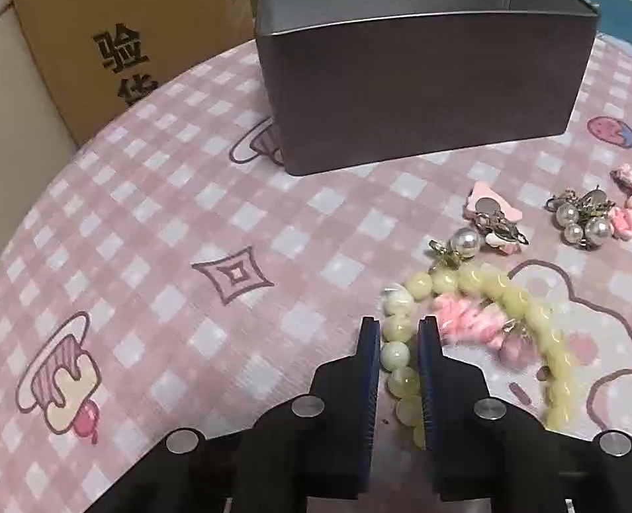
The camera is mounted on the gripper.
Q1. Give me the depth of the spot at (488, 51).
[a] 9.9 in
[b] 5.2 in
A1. b

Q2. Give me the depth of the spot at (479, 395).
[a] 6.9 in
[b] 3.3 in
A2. b

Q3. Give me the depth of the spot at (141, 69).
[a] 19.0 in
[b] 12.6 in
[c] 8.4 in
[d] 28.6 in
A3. d

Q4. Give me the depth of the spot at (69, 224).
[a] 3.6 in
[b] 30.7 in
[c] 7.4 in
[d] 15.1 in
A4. c

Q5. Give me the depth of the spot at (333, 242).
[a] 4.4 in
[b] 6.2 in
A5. b

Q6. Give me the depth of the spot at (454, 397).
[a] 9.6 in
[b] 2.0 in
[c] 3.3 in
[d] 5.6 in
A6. c

